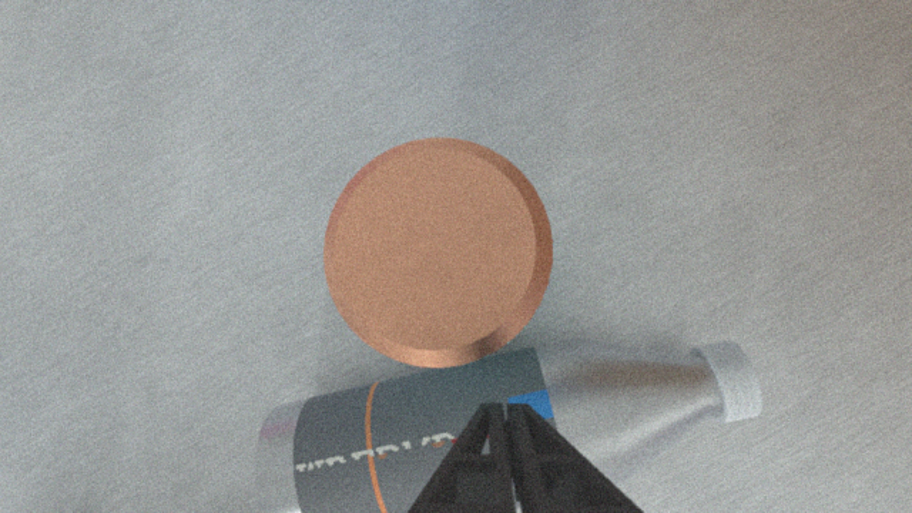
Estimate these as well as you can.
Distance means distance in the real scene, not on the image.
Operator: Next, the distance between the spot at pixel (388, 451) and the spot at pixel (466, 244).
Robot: 10.5 cm
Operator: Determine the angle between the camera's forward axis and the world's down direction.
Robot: 9°
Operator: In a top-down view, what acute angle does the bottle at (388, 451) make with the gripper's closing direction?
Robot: 14°
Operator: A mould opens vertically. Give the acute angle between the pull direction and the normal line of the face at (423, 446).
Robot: 11°
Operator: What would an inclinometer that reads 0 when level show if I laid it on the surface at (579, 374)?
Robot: 38°
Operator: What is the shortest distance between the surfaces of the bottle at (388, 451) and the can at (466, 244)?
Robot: 0.6 cm
